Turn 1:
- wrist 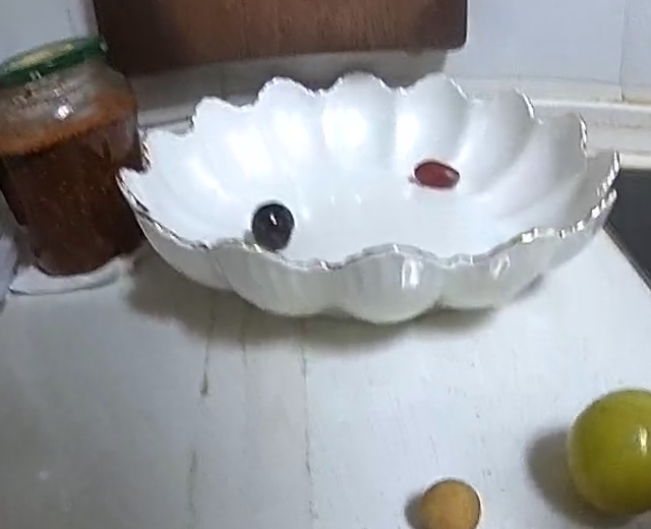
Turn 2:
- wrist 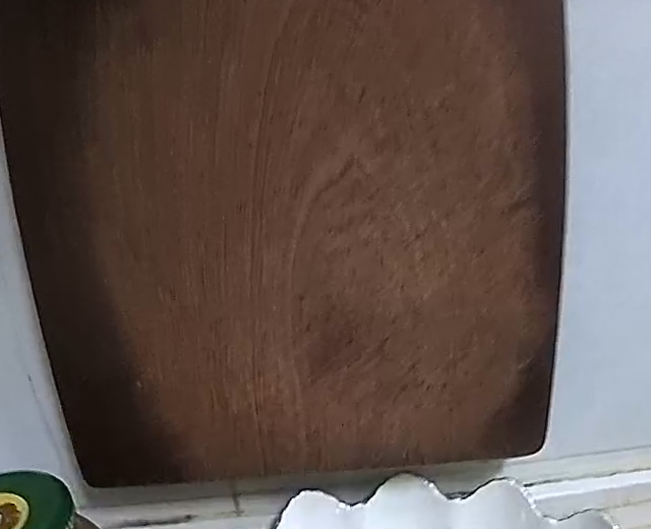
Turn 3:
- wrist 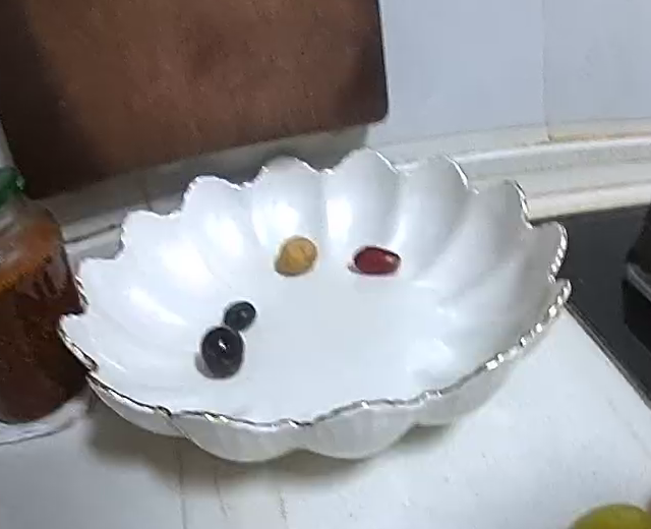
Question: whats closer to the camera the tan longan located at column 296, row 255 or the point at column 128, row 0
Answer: the point at column 128, row 0

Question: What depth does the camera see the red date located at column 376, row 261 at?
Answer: 0.426 m

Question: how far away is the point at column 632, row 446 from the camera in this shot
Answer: 0.286 m

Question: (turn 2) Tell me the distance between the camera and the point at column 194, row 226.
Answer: 0.291 m

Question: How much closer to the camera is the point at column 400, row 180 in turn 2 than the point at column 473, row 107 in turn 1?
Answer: 0.165 m

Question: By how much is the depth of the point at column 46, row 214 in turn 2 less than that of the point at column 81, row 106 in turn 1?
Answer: 0.065 m

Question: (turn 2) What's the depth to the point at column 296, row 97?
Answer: 0.277 m

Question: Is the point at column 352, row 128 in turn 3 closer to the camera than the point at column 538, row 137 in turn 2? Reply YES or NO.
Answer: NO

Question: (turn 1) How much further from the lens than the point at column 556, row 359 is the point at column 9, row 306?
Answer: 0.086 m

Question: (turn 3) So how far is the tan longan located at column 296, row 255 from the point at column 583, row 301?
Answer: 0.196 m

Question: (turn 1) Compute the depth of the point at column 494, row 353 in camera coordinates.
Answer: 0.298 m

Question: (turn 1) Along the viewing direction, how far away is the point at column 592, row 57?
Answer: 0.491 m

